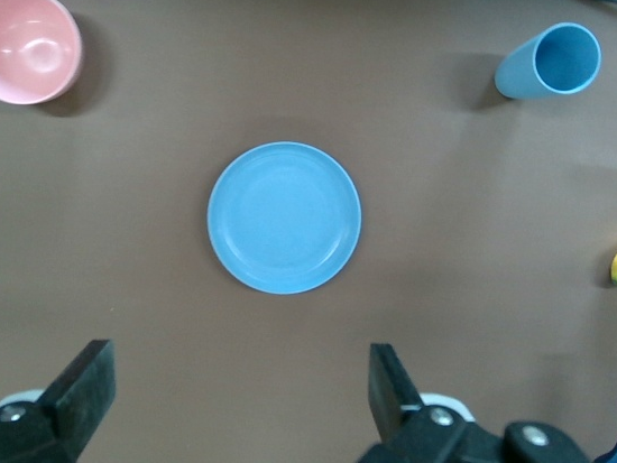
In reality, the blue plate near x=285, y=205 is eight inches wide.
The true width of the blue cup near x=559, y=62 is three inches.
